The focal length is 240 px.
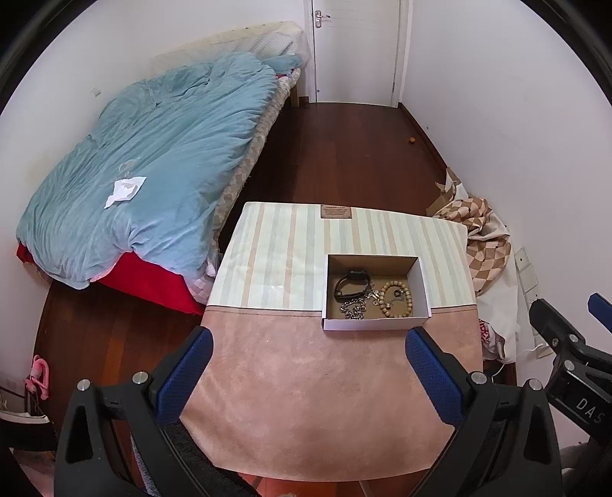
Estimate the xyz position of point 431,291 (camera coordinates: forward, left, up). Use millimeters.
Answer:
(438, -258, -66)

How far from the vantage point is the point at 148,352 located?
79.5 cm

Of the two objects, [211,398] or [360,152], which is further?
[360,152]

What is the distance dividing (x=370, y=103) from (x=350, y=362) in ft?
8.243

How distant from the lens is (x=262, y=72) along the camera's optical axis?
1049 mm

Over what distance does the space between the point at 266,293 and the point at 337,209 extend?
26.7cm

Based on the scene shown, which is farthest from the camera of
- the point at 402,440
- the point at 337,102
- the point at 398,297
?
the point at 337,102

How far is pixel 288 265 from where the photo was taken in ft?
1.594

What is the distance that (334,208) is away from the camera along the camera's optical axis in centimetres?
56.7

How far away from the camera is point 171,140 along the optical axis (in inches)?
23.90

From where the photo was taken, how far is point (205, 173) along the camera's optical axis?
0.493 meters

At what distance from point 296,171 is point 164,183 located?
1030 millimetres

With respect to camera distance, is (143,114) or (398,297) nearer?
(398,297)

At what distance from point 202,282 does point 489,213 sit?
3.796ft

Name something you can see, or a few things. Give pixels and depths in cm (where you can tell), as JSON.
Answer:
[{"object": "small open cardboard box", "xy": [419, 283], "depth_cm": 39.2}, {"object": "silver chain", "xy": [353, 309]}, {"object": "wooden bead bracelet", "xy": [397, 300]}, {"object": "black watch", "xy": [350, 283], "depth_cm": 45.7}, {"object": "white door", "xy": [355, 50]}, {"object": "blue duvet", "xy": [152, 161]}]

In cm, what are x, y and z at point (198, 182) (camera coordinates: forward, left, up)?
(47.3, 24.9, 17.4)

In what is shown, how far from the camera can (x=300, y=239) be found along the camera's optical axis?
522mm

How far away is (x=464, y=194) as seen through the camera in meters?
0.915
